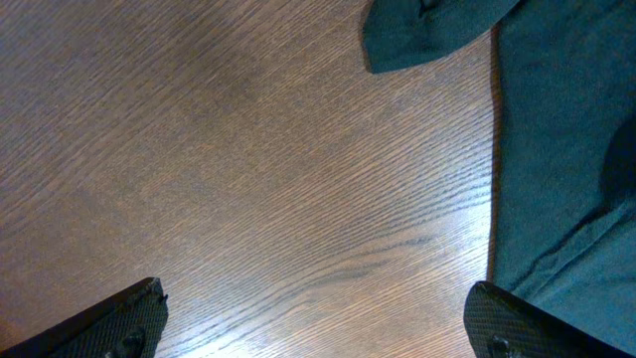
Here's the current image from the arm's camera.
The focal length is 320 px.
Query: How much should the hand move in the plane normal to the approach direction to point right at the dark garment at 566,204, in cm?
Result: right by 16.0 cm; down by 2.9 cm
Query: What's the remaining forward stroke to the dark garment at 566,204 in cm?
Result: roughly 10.8 cm
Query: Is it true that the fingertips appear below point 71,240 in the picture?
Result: yes
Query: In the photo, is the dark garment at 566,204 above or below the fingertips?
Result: above
